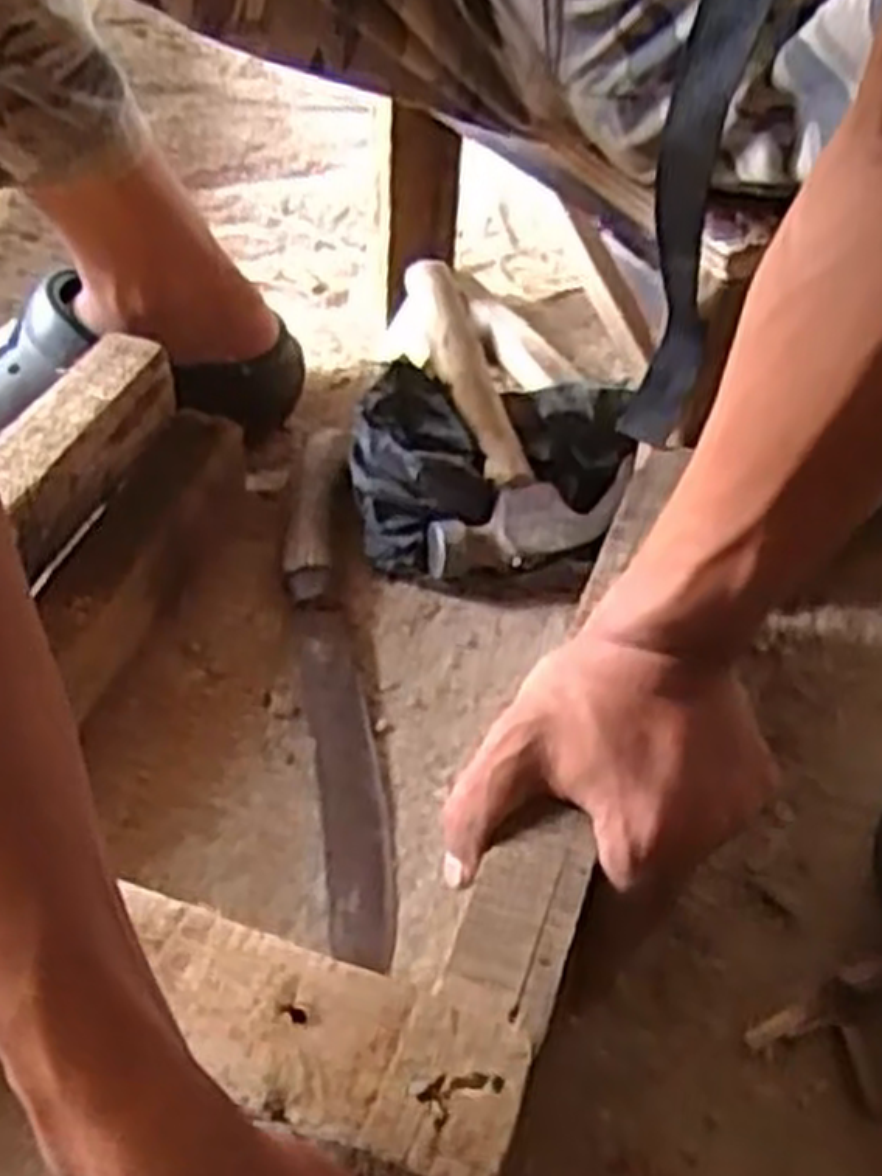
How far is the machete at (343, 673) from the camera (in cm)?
64.5
